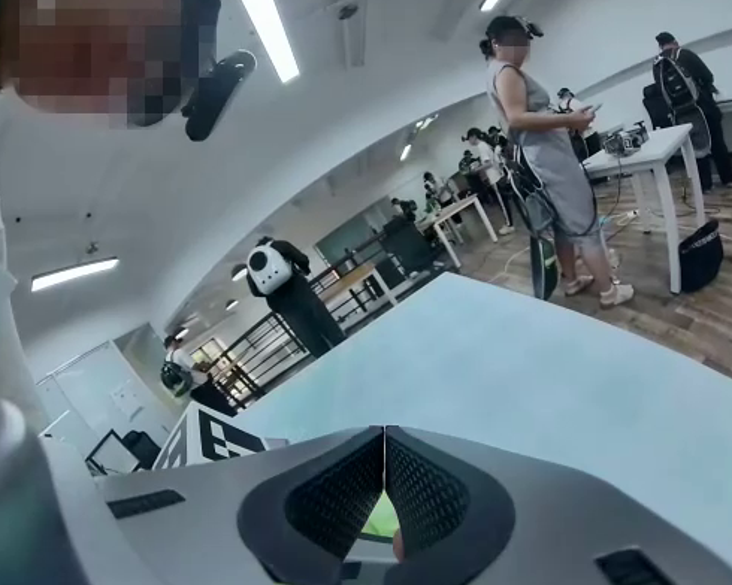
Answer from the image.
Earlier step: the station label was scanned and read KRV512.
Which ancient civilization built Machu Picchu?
The Inca
Based on this photo, what's the distance between the spot at x=556, y=378 and point x=212, y=151 in cm? A rough figure will do. Use a full sentence.
The 3D distance between the spot at x=556, y=378 and point x=212, y=151 comes to 387 centimetres.
What distance separates the spot at x=556, y=378 from the camera in cm? A rough figure will do. Use a full sentence.
The estimated depth of the spot at x=556, y=378 from the camera is 18 centimetres.
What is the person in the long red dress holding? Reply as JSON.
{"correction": "The dress is grey, not red", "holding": "a small object, possibly a phone"}
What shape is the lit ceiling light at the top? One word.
Rectangular
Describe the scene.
A tilted wide-angle view shows a bright room with white walls, a wood-look floor and several people at or near tables, some wearing backpacks. A pale table surface fills the middle, and a gripper with dark textured fingers is at the bottom. A person in a grey dress stands by a white table on the right.
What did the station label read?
KRV512
